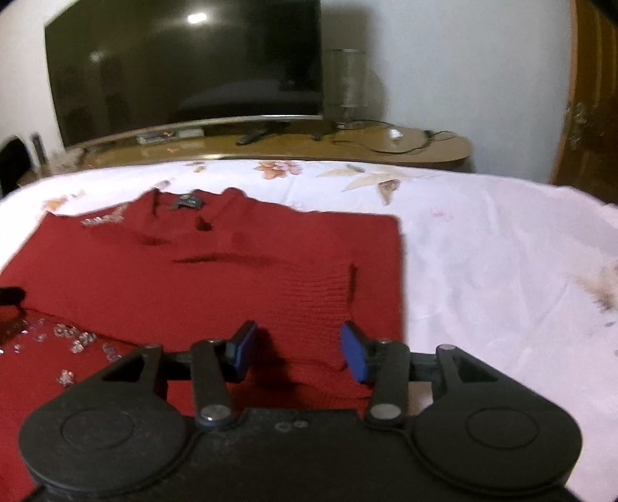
### Can you tell me which is farther away, the ribbed cuff seen at (309, 301) or the wooden stand seen at (270, 145)?
The wooden stand.

### What's the camera depth reading for point (255, 119)?
Approx. 79.2 centimetres.

### Check whether point (298, 341) lies at a greater depth than point (424, 117).
No.

### How do point (95, 296) and point (336, 156) compare, which is closer to the camera?
Point (95, 296).

### I need to know: is point (88, 308) over 30 centimetres from the camera?
No.

### Tell me if point (214, 284) is nearer to the camera than 36 centimetres.
Yes.

